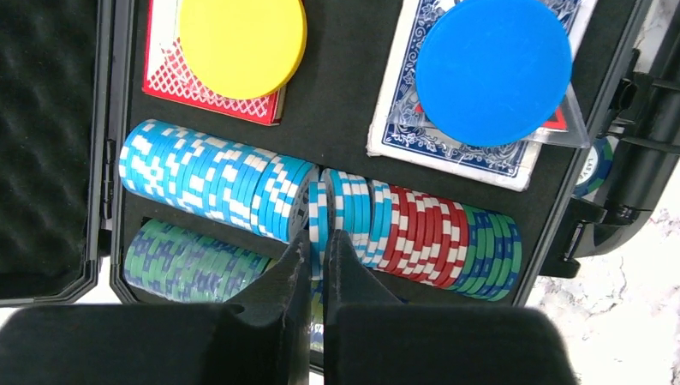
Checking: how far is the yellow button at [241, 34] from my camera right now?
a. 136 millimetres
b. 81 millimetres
a. 136 millimetres
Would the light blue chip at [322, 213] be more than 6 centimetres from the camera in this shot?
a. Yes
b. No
a. Yes
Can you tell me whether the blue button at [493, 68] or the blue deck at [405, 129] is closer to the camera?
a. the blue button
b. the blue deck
a. the blue button
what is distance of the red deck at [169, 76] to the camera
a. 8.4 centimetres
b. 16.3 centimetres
b. 16.3 centimetres
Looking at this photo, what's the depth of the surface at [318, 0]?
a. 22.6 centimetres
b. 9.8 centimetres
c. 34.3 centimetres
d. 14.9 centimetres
d. 14.9 centimetres
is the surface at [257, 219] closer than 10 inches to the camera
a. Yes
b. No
a. Yes
